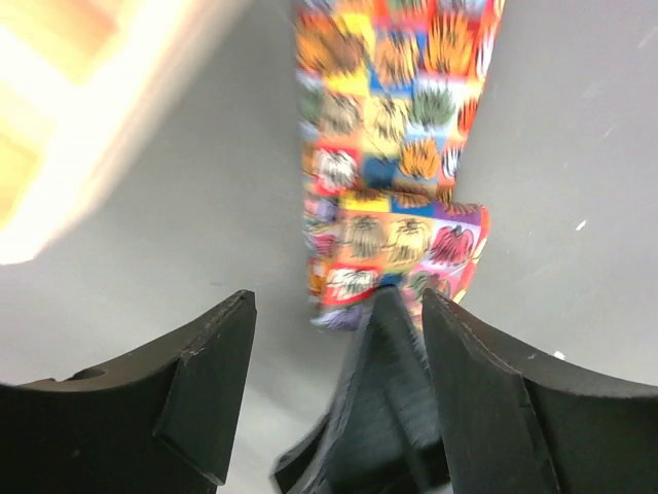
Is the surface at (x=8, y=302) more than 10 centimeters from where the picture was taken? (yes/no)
yes
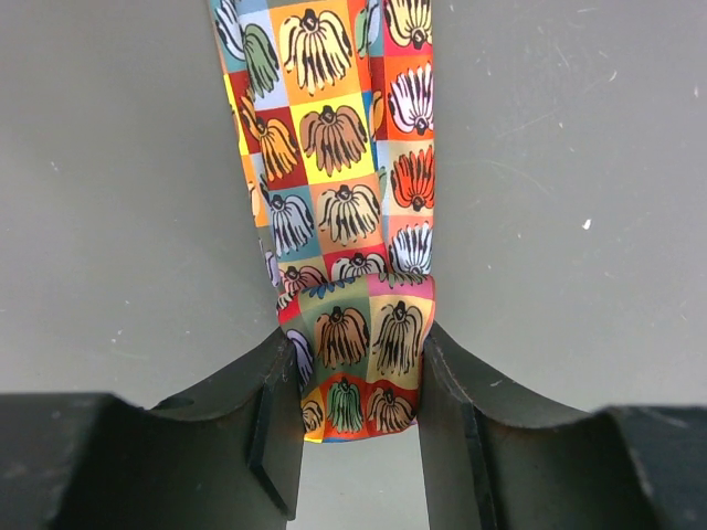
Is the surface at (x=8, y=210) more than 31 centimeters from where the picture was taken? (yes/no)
no
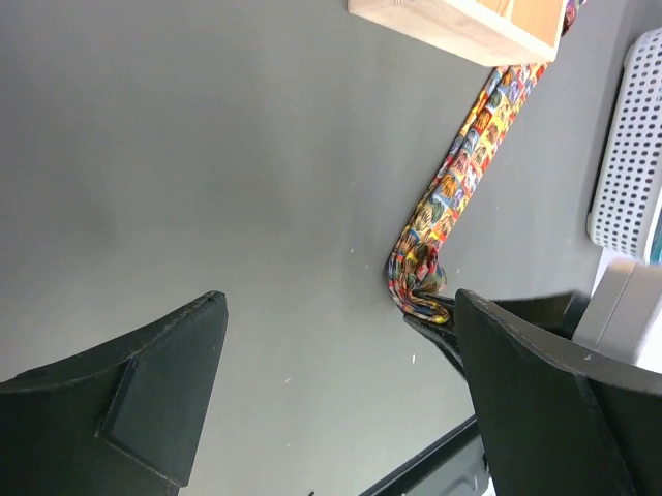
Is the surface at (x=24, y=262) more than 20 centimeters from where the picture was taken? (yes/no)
no
